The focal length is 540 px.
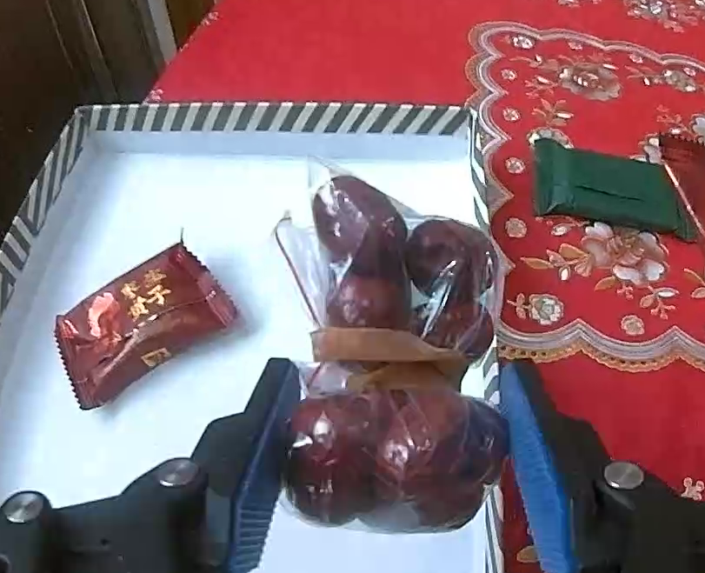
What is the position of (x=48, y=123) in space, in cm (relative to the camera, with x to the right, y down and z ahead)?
(-33.5, -16.8, 49.5)

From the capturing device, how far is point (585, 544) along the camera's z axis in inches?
2.62

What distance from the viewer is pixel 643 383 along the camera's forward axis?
0.209 metres

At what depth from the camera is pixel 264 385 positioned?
0.105 m

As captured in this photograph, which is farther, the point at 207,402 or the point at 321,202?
the point at 207,402

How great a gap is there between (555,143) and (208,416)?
226mm

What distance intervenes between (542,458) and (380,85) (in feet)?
0.930

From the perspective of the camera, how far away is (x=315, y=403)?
4.00 inches

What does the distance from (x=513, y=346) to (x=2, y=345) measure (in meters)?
0.236

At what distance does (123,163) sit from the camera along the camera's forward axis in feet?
0.936

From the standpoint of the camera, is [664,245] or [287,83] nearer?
[664,245]

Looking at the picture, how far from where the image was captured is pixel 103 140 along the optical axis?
0.281m

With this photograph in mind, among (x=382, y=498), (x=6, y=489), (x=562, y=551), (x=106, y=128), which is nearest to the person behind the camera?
(x=562, y=551)

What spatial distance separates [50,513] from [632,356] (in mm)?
227

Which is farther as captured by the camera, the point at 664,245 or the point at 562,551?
the point at 664,245

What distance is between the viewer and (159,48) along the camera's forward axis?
667mm

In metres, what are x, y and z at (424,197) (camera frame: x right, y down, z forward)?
(0.036, -0.044, 0.263)

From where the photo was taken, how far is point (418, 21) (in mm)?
365

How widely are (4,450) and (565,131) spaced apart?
34.6 cm

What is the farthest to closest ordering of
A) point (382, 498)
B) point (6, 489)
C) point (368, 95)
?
point (368, 95) → point (6, 489) → point (382, 498)

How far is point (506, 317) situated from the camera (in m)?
0.231

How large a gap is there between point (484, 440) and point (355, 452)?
26mm

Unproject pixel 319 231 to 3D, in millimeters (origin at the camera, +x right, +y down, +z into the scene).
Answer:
(-7, -11, 109)
